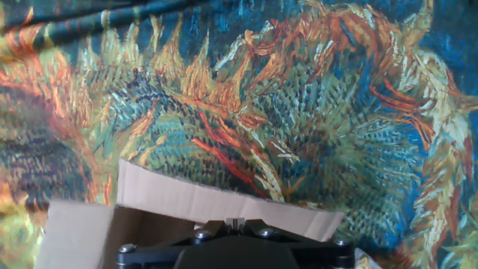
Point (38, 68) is 0.0 cm above the work surface.
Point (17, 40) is 2.3 cm above the work surface.
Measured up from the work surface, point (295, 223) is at 16.6 cm.
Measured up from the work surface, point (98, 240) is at 14.4 cm.
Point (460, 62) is 0.0 cm above the work surface.
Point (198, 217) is 15.2 cm above the work surface.
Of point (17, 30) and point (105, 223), point (105, 223) is higher.
